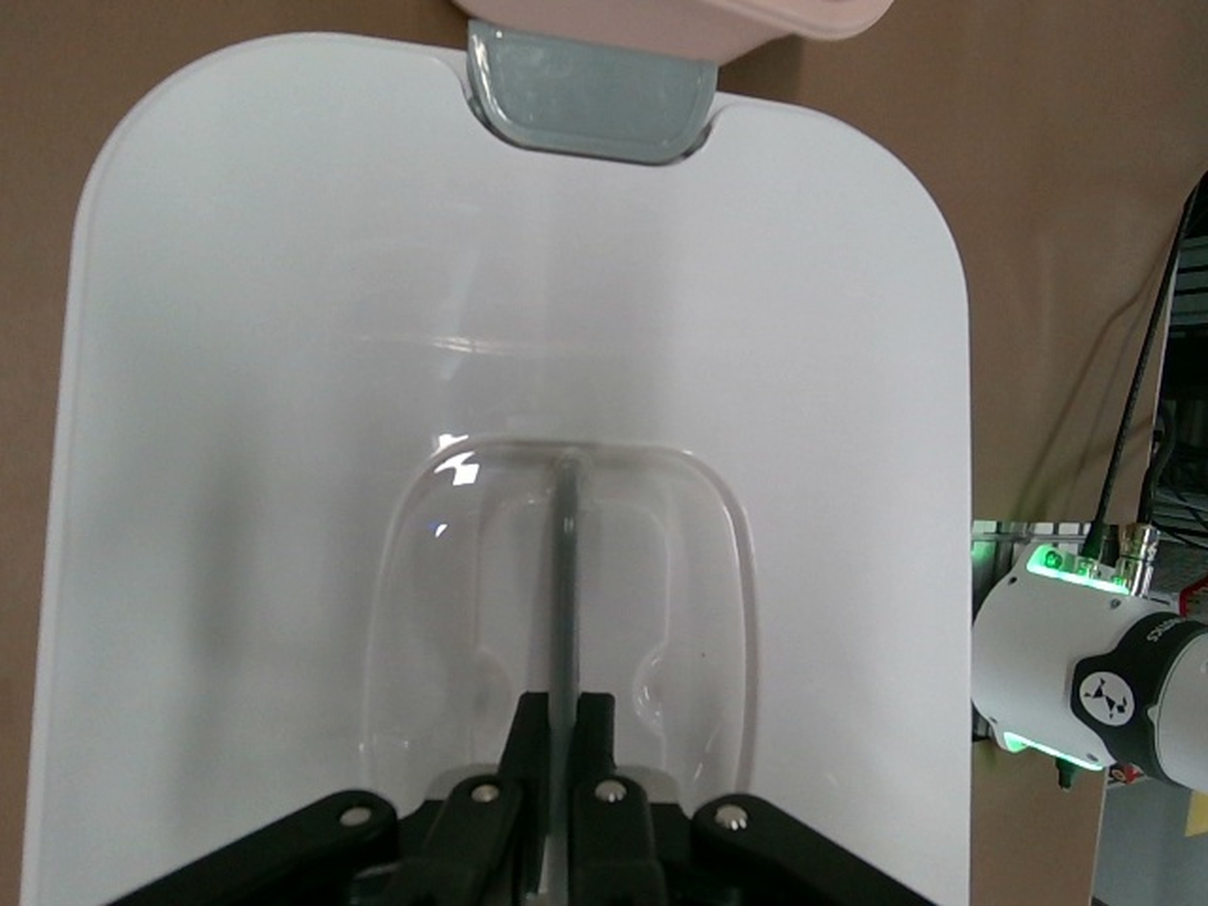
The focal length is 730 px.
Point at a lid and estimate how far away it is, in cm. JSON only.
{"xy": [284, 378], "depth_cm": 18.9}
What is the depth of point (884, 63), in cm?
52.8
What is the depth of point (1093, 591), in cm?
56.8
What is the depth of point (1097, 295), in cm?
65.8
